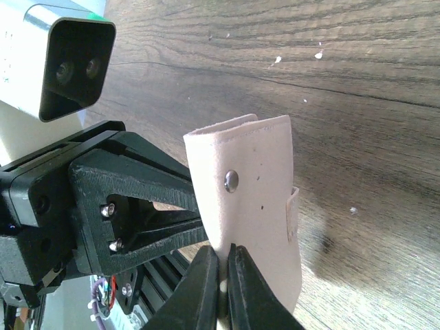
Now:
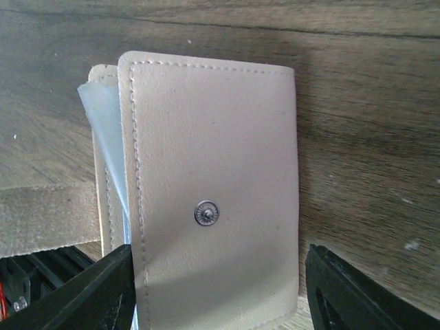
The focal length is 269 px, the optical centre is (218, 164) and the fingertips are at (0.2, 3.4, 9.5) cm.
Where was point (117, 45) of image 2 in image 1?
[242, 96]
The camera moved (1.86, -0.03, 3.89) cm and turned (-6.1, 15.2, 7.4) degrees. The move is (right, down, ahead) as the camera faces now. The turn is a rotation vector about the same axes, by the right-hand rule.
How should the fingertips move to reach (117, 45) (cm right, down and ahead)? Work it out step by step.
In image 1: (242, 96)
Lens distortion: small
Without the rotation = (242, 96) rotated by (6.1, -15.2, -7.4) degrees = (158, 65)
Disparity in x = 158 - 117 = 41 px
Pixels from centre = 158 - 218 = -60 px
Depth = (focal length * move right - pixels from centre * move ahead) / disparity = (269 * 1.86 - (-60) * 3.89) / 41 = (500.34 - (-233.4)) / 41 = 733.74 / 41 = 17.9 cm
Right of the camera = (x - centre x) * depth / focal length = (117 - 218) * 17.9 / 269 = -6.7 cm
Down from the camera = (y - centre y) * depth / focal length = (45 - 164) * 17.9 / 269 = -7.9 cm
From the fingertips = (right, down, depth) - fingertips = (-6.7, -7.9, 17.9) - (0.2, 3.4, 9.5) = (-6.9, -11.3, 8.4) cm
If I closed now, would that point be between the fingertips? no
